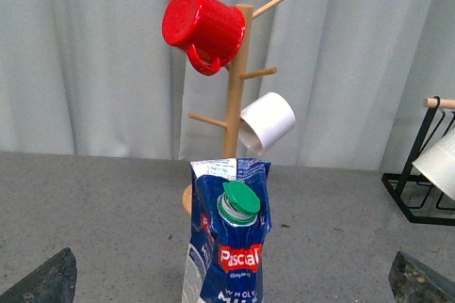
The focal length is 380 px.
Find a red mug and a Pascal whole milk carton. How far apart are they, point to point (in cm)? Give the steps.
Red mug: pixel (205, 27), depth ≈ 39.9 cm
Pascal whole milk carton: pixel (221, 296), depth ≈ 28.7 cm
Offset across the image ≈ 25.6 cm
Depth offset = 39.9 - 28.7 = 11.2 cm
Total distance = √(offset across the image² + depth offset²) = √(25.6² + 11.2²) = 27.9 cm
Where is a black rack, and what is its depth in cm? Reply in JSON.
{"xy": [423, 202], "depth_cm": 62.0}
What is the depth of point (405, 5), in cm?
56.1
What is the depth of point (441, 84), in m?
0.640
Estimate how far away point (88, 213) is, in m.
0.567
